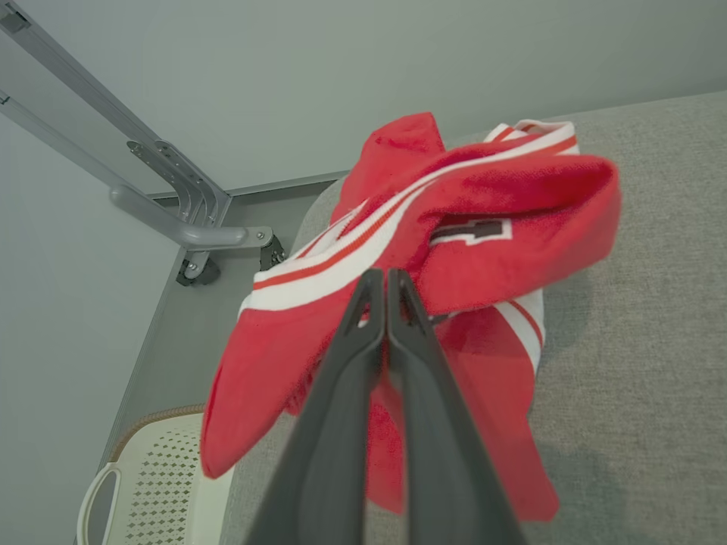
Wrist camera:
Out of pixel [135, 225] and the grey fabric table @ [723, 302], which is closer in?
The grey fabric table @ [723, 302] is nearer the lens.

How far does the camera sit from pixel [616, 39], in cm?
It's about 40.5 centimetres away.

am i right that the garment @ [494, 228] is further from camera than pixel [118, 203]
no

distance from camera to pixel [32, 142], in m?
That's 0.520 metres.

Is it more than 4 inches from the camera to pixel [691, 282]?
yes

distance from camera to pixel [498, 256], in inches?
Approximately 4.9 inches.

